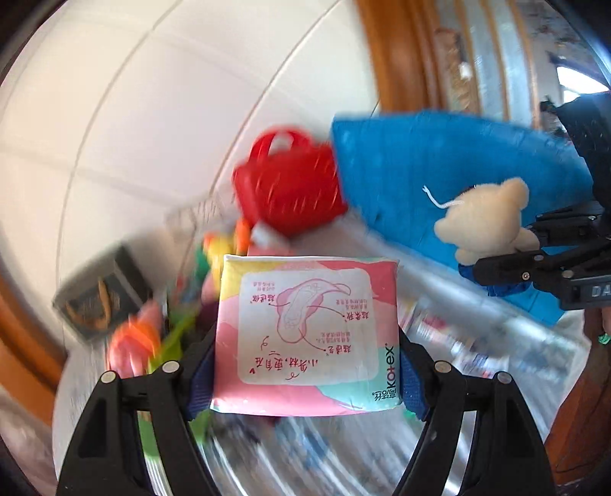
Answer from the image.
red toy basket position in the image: [291, 183]
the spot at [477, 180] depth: 0.244 m.
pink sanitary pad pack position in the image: [305, 336]
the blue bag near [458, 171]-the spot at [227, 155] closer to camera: The blue bag near [458, 171].
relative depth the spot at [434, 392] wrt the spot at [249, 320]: -0.032 m.
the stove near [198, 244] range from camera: Stove not found.
